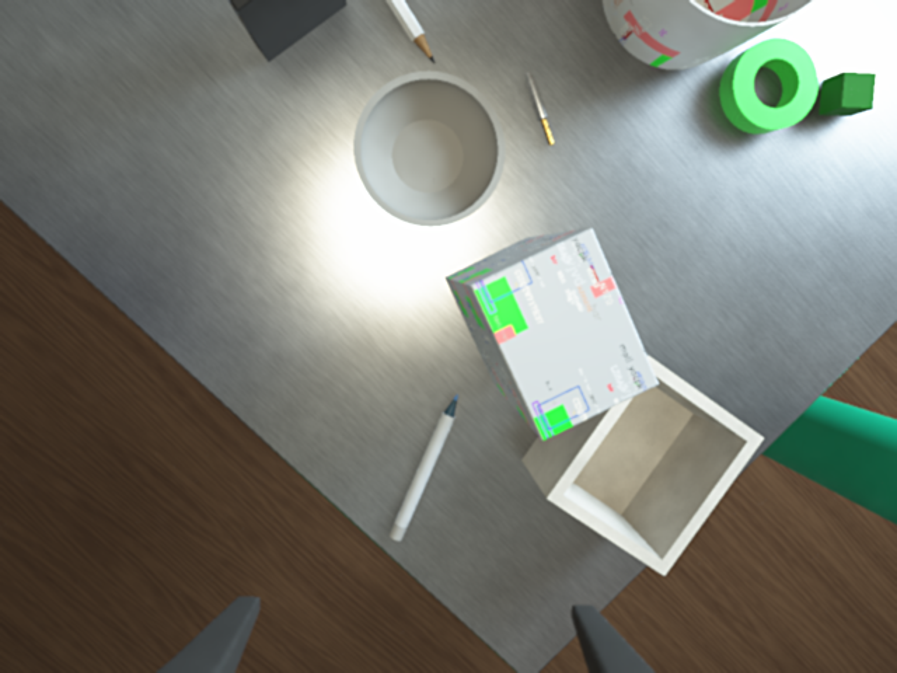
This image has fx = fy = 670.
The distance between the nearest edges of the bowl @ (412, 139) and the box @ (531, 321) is 1.1 inches.
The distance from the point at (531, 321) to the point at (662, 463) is 8.8 inches.
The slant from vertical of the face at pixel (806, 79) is 89°.
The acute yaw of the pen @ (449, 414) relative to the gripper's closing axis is 69°.
